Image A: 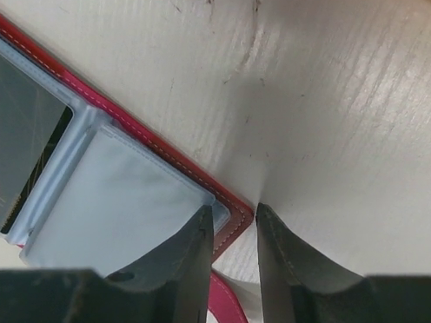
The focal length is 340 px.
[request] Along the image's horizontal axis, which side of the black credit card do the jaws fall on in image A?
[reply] right
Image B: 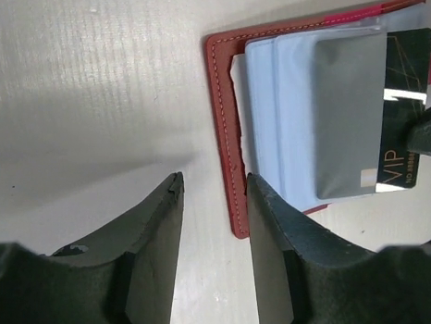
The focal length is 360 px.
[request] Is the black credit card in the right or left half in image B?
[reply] right
